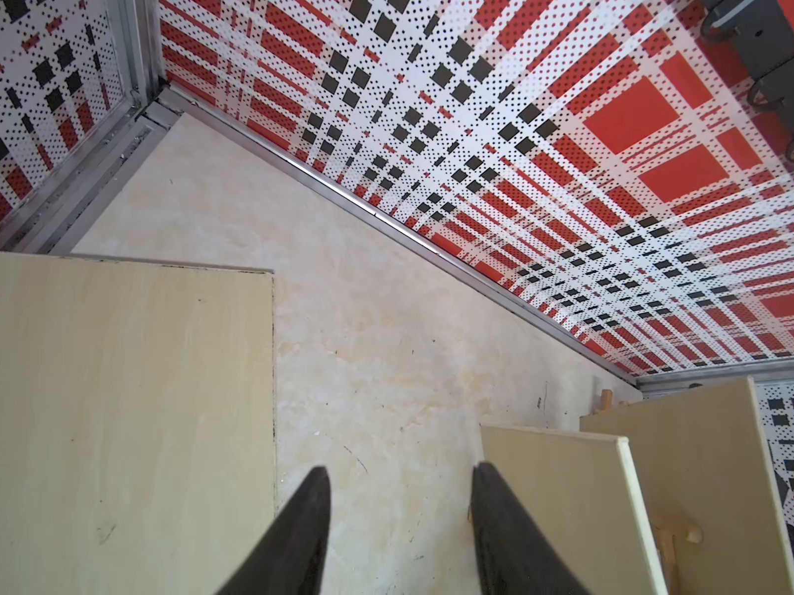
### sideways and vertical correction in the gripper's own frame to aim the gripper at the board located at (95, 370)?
left 30.9 cm; down 13.0 cm

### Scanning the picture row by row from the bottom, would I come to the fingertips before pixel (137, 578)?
no

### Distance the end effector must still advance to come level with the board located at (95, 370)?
20.8 cm

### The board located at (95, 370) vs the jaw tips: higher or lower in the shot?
higher

